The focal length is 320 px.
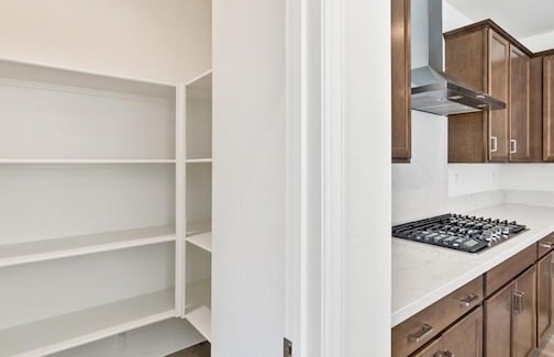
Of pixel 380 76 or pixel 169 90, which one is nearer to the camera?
pixel 380 76

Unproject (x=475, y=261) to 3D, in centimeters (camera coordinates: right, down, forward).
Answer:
(87, 36, 135)

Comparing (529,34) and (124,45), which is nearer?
(124,45)

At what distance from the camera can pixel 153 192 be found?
2309 mm

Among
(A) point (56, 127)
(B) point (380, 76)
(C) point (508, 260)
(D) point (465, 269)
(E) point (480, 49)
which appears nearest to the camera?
(B) point (380, 76)

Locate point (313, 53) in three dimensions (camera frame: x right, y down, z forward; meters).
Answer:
(0.08, -0.26, 0.67)

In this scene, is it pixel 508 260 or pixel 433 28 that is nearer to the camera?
pixel 508 260

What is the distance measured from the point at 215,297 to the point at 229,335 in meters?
0.17

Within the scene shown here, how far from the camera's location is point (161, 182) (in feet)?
7.67

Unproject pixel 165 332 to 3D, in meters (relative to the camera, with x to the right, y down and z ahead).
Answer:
(-0.77, 1.08, 2.32)

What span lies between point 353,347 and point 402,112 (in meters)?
1.13

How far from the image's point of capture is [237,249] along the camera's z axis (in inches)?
44.7

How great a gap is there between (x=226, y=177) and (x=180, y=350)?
1.77m

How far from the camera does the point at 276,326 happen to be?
2.97 ft

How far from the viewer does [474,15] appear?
2.80 metres

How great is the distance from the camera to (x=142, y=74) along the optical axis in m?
2.26

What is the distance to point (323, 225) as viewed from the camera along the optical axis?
0.65 m

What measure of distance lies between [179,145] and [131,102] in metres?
0.45

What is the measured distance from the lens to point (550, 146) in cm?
282

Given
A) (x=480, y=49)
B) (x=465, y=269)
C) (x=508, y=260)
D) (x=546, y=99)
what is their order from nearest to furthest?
(x=465, y=269) → (x=508, y=260) → (x=480, y=49) → (x=546, y=99)

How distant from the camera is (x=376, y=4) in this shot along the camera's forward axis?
73cm

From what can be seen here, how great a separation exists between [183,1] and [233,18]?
5.02 feet

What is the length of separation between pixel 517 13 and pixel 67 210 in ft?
12.6
